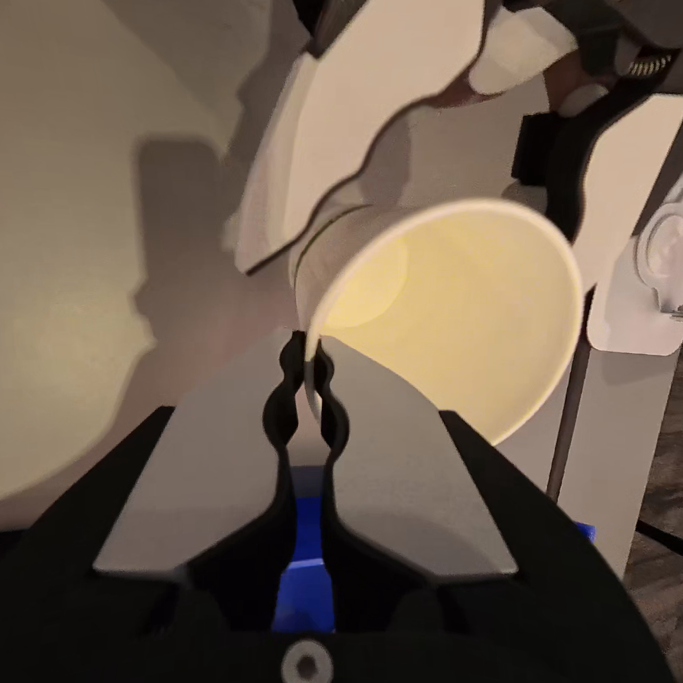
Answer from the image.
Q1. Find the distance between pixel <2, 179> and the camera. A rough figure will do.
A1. Approximately 23 cm.

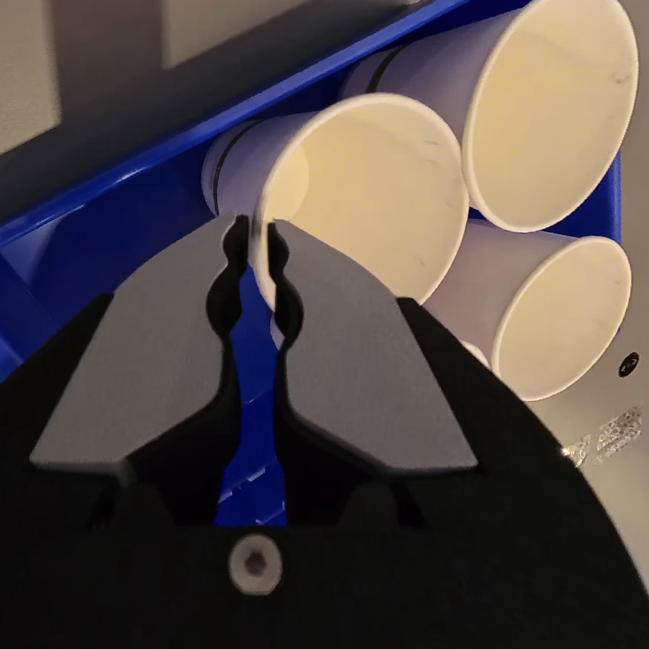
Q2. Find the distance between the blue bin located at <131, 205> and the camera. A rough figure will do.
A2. Approximately 21 cm.

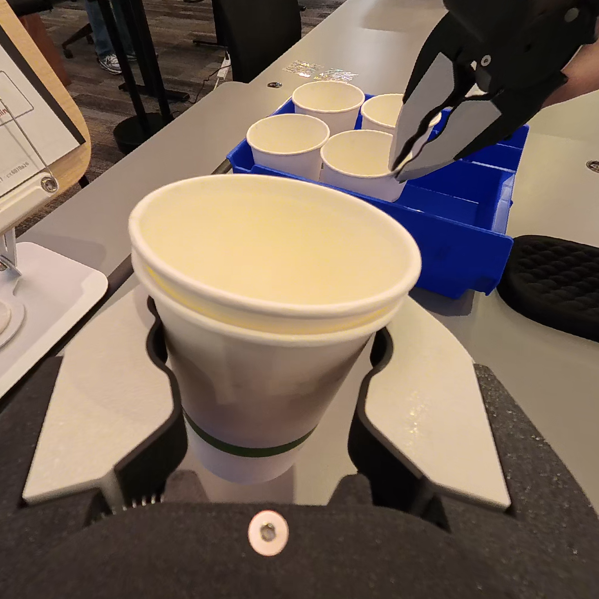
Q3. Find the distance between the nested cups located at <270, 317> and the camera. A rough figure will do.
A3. Approximately 7 cm.

